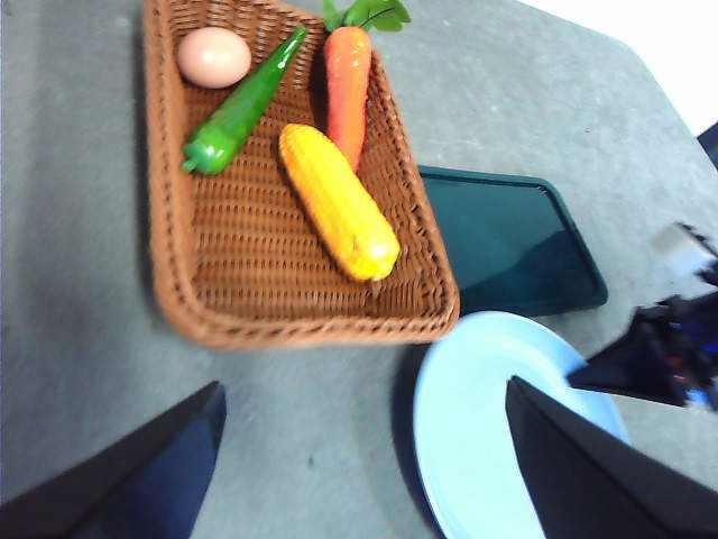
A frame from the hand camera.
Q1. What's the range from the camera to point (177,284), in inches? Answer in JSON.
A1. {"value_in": 10.3}

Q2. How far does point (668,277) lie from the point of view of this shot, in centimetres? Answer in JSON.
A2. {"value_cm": 65.2}

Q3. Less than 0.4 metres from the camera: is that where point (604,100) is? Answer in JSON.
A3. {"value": false}

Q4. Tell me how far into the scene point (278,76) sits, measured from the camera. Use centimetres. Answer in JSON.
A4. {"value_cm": 41.5}

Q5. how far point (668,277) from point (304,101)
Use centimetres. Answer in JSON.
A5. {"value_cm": 50.5}

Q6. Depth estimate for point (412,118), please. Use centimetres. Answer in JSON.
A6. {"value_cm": 55.2}

